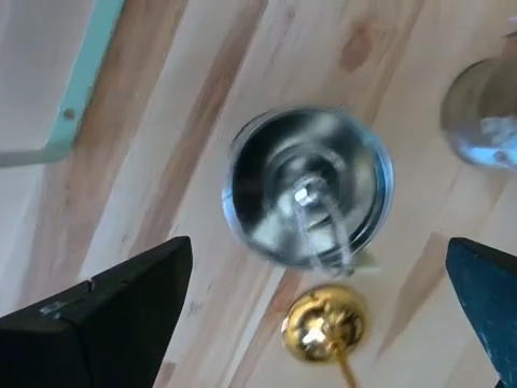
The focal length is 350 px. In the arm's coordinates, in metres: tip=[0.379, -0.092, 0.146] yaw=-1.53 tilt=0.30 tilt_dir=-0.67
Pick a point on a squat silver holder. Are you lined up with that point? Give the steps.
Squat silver holder: pixel (306, 199)
Where the gripper would land: (287, 225)
Offset right in the picture ≈ 0.008 m
Offset up in the picture ≈ 0.012 m
Picture right, in the arm's axes = (cos(yaw), sin(yaw)) = (cos(-1.53), sin(-1.53)) = (0.041, -0.999)
Picture up, in the arm's axes = (-sin(yaw), cos(yaw)) = (0.999, 0.041)
Move = offset right * picture right + offset up * picture up = 0.008 * (0.041, -0.999) + 0.012 * (0.999, 0.041) = (0.012, -0.008) m
New position = tip + move = (0.379, -0.092) + (0.012, -0.008) = (0.391, -0.100) m
Distance to move = sqrt(0.012^2 + (-0.008)^2) = 0.014 m
Lined up (within 0.02 m)? 0.014 < 0.02, so yes
